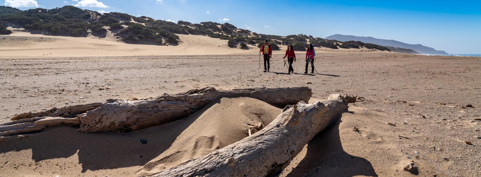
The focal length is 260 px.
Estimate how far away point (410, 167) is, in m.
2.828
